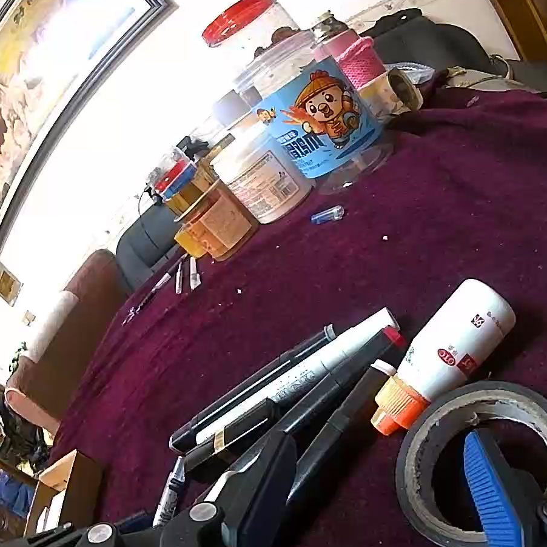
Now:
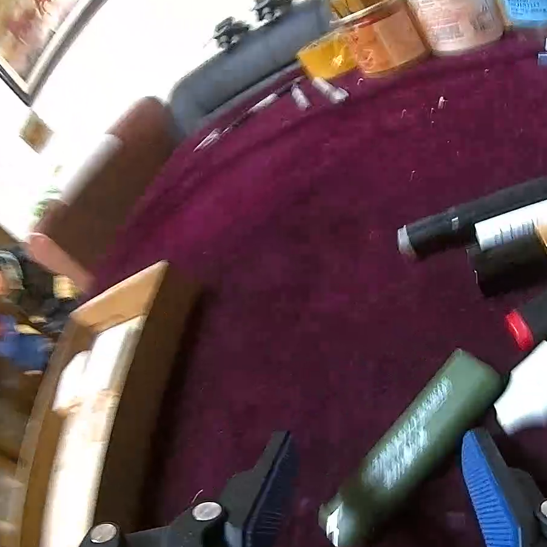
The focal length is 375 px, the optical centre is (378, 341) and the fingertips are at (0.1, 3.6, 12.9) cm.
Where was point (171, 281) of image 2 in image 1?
[83, 465]
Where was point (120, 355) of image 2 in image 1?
[59, 518]
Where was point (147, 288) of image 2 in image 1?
[68, 470]
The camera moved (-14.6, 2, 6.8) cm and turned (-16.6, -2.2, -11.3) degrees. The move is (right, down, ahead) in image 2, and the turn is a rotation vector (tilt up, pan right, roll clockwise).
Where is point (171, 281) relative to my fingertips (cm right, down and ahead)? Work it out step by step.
Match in image 1: (83, 465)
Lens distortion: too large to triangulate
Estimated depth ~ 23.1 cm
Right of the camera ~ -14.5 cm
Down from the camera ~ -4.2 cm
Offset = (right, down, depth) - fingertips = (-14.5, -4.2, 23.1) - (0.1, 3.6, 12.9) = (-14.6, -7.8, 10.2) cm
If I closed now, would that point be between the fingertips? no
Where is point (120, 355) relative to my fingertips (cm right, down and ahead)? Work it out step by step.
Match in image 1: (59, 518)
Lens distortion: too large to triangulate
Estimated depth ~ 22.7 cm
Right of the camera ~ -18.9 cm
Down from the camera ~ 1.0 cm
Offset = (right, down, depth) - fingertips = (-18.9, 1.0, 22.7) - (0.1, 3.6, 12.9) = (-19.0, -2.6, 9.8) cm
If I closed now, would that point be between the fingertips? no
